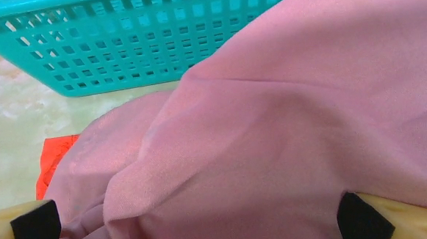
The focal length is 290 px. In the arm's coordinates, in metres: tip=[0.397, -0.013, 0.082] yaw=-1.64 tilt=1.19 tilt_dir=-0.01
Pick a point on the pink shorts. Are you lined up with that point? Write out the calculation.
Pink shorts: at (265, 143)
Going straight down, the gripper lands at: (199, 211)
Offset right in the image ~ 0.024 m
Offset up in the image ~ 0.016 m
Image right, in the arm's axes = (cos(yaw), sin(yaw)) = (cos(-1.64), sin(-1.64)) = (-0.069, -0.998)
Image up, in the arm's axes = (-sin(yaw), cos(yaw)) = (0.998, -0.069)
Move = offset right * image right + offset up * image up = 0.024 * (-0.069, -0.998) + 0.016 * (0.998, -0.069) = (0.014, -0.025) m
New position = tip + move = (0.397, -0.013) + (0.014, -0.025) = (0.411, -0.038) m
Distance to move = sqrt(0.014**2 + (-0.025)**2) = 0.029 m
Lined up (within 0.02 m)? 0.029 >= 0.02, so no
